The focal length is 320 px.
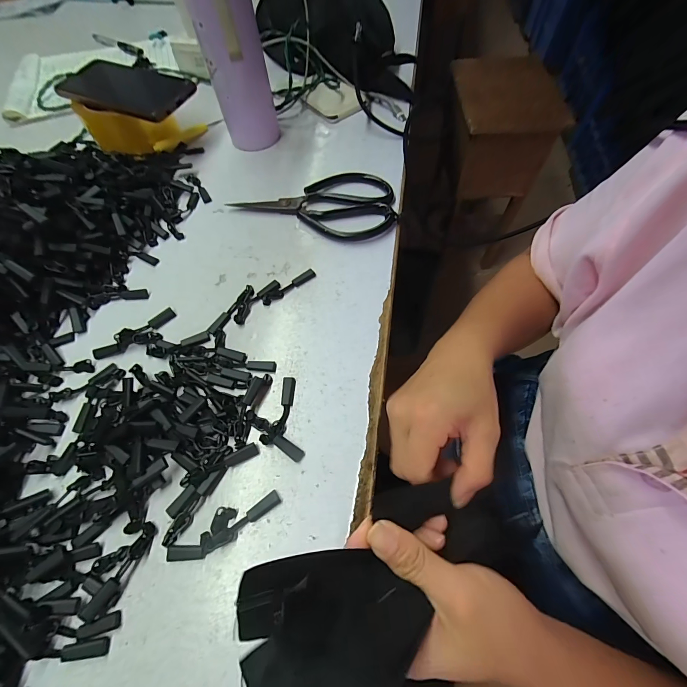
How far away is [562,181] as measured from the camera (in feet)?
4.944

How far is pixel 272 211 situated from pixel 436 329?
2.033 ft

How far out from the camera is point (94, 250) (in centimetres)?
31.5

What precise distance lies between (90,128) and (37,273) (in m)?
0.224

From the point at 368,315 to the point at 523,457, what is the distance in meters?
0.193

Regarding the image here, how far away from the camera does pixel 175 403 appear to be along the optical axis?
261 millimetres

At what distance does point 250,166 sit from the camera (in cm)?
40.2

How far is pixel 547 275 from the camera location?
0.997 ft

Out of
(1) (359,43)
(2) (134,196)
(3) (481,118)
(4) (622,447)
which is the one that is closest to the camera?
(4) (622,447)

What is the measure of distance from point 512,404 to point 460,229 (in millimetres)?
929

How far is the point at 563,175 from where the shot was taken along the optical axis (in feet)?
4.936

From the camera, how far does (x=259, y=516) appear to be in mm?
226

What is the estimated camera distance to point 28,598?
8.26 inches

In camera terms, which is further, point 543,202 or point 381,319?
point 543,202

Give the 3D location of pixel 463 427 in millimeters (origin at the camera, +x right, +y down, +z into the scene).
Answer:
(77, 55, 210)

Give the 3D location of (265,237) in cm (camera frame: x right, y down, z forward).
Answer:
(-8.4, -11.4, 34.7)

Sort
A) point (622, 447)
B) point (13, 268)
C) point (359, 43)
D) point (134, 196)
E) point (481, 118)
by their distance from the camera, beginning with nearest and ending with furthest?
point (622, 447), point (13, 268), point (134, 196), point (359, 43), point (481, 118)

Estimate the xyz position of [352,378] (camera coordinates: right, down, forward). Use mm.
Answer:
(8, 30, 272)

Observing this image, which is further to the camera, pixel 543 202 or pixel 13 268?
pixel 543 202

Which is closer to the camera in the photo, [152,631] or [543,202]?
[152,631]

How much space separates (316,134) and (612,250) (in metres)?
0.371

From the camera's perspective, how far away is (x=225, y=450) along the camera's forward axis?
0.244m

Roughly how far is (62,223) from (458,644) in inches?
16.76
